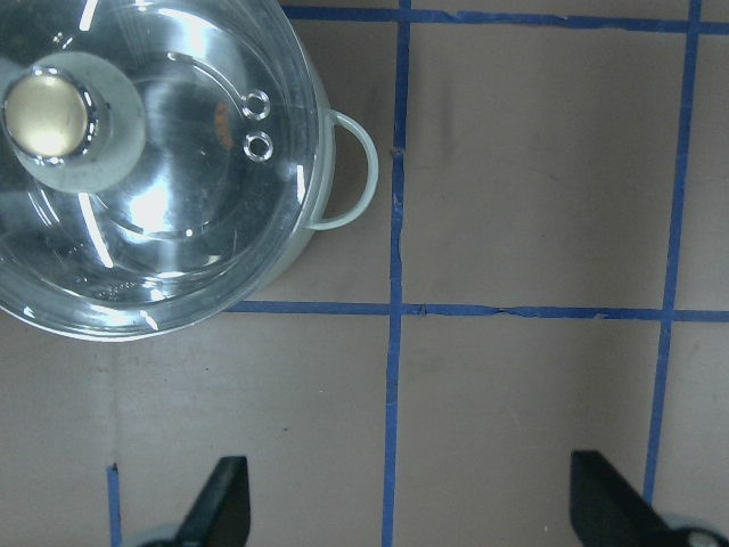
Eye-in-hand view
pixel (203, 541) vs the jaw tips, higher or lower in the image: lower
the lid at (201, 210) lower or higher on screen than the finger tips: higher
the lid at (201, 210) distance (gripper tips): 27.1 centimeters
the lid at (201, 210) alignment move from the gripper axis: 13.1 centimeters left; 8.3 centimeters up
